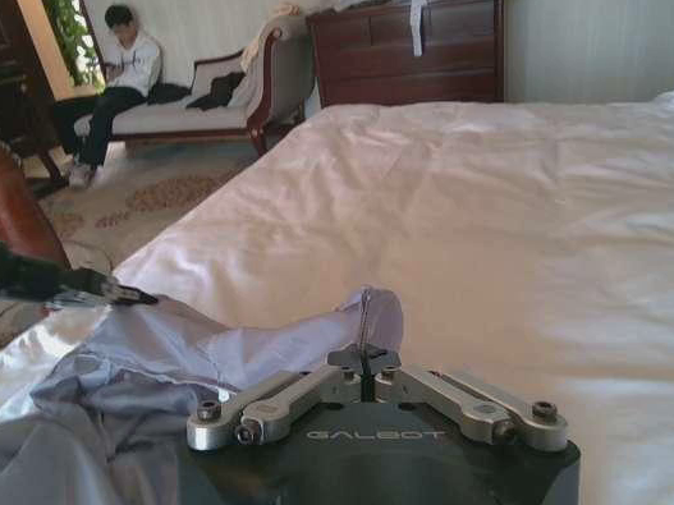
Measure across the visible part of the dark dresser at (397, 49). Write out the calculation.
Real size ≈ 114.4 cm
Edge pixels: (314, 52), (502, 47)
Size in the image = √((502 - 314)² + (52 - 47)²) = 188 px
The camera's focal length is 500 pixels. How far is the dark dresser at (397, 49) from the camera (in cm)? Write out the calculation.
Depth = focal length × real size / size in the image = 500 × 114.4 / 188 = 304.3 cm
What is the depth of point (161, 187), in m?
3.335
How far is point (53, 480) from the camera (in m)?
0.434
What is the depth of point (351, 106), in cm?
176.7
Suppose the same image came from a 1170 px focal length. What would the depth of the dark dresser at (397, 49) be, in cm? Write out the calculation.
Depth = focal length × real size / size in the image = 1170 × 114.4 / 188 = 712.0 cm
